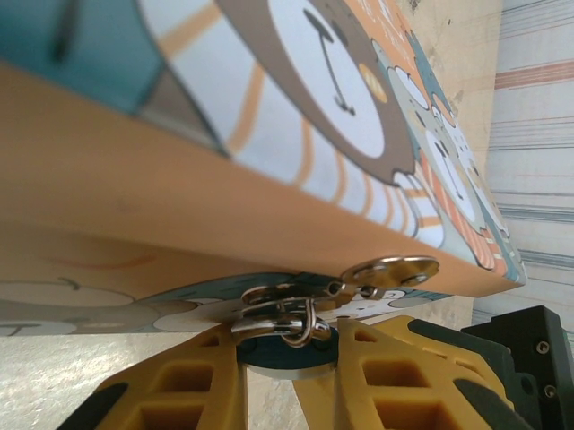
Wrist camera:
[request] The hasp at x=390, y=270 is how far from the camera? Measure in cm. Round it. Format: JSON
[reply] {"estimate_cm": 6}
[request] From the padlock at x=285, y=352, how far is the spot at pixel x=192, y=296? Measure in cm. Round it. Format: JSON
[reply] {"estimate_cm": 3}
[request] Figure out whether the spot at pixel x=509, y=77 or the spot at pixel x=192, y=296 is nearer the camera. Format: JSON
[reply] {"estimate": "spot at pixel x=192, y=296"}
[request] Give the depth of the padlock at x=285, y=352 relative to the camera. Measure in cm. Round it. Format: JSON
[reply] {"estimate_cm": 8}
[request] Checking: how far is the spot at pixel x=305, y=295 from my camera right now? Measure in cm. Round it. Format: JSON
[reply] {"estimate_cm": 7}
